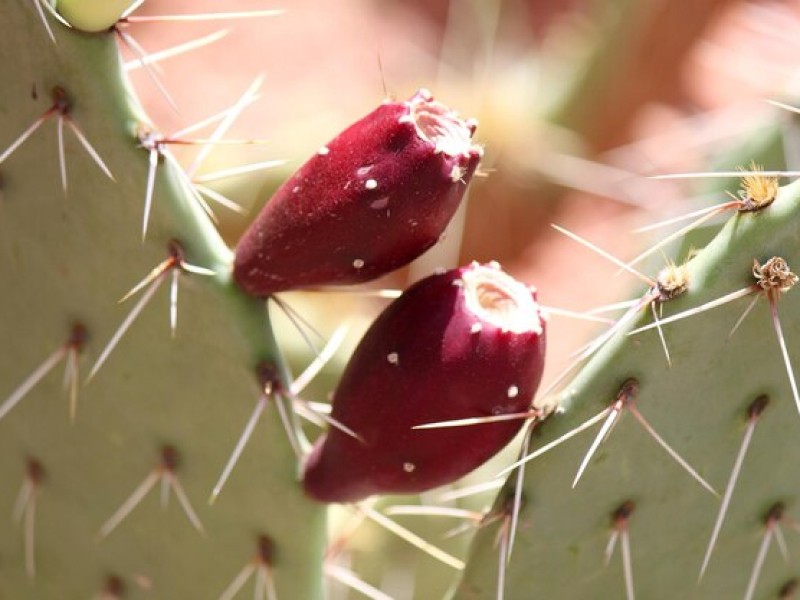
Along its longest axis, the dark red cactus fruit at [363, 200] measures 5.7 cm.
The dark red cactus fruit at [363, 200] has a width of 2.9 cm.
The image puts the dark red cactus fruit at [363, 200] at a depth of 38.6 cm.
